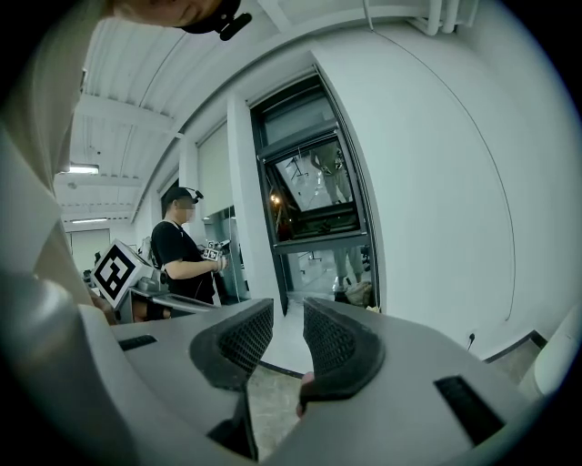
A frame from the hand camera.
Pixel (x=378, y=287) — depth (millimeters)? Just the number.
751
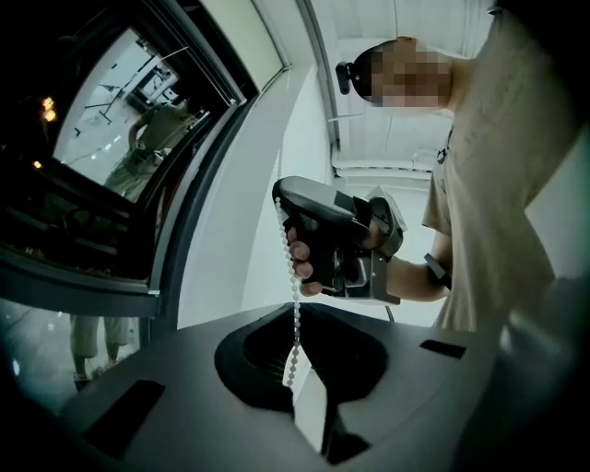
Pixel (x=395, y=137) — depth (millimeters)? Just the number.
1315
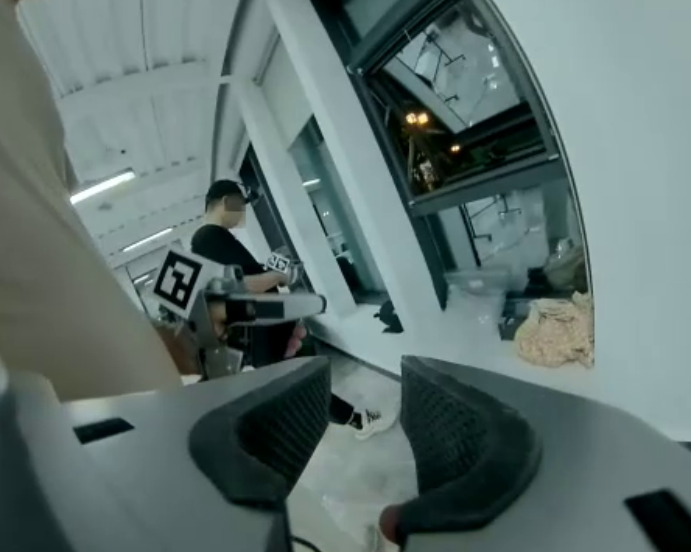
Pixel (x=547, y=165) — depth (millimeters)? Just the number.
575
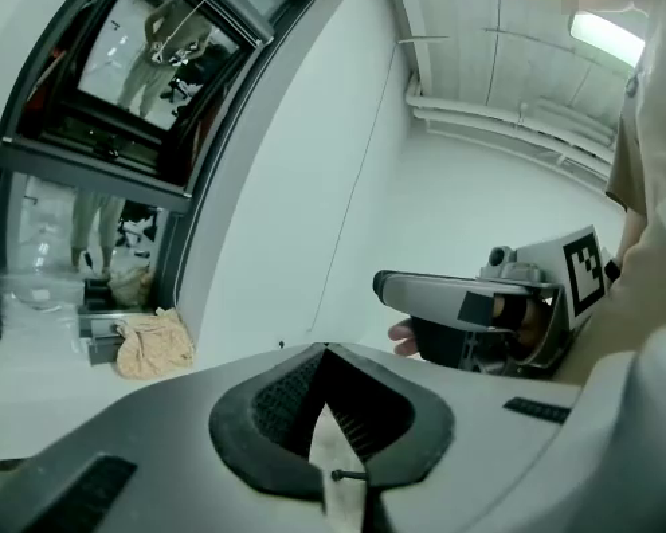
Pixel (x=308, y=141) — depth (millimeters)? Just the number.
750
